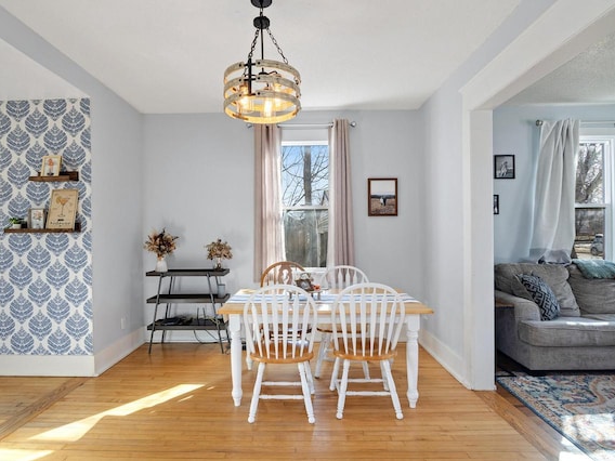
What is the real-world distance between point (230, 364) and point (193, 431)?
1.34 m

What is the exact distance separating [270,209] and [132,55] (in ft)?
6.89

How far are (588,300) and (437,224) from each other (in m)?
1.68

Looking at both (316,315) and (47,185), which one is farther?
(47,185)

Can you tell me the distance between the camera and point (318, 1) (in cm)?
248

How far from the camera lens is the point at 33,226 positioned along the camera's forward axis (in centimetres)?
354

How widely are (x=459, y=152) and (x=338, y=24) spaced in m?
1.53

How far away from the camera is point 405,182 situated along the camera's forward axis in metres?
4.81

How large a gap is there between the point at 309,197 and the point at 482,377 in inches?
103

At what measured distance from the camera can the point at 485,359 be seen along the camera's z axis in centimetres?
329

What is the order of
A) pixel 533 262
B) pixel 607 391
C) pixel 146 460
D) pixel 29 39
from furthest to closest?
1. pixel 533 262
2. pixel 607 391
3. pixel 29 39
4. pixel 146 460

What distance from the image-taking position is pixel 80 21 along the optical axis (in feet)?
8.64

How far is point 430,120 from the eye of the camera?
14.3 feet

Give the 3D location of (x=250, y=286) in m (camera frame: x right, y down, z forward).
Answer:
(-0.67, 0.65, 4.74)

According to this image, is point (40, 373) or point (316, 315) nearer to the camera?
point (316, 315)

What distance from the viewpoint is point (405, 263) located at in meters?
4.80

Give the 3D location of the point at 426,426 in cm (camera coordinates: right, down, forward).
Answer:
(78, 130, 271)

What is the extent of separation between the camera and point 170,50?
3097mm

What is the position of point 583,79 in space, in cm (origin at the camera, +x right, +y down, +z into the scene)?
(256, -141, 387)

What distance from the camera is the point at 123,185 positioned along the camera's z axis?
13.9ft

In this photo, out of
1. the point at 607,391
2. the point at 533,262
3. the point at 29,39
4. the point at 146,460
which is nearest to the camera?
the point at 146,460

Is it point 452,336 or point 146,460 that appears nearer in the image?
point 146,460

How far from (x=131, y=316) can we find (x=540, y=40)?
4.40 metres
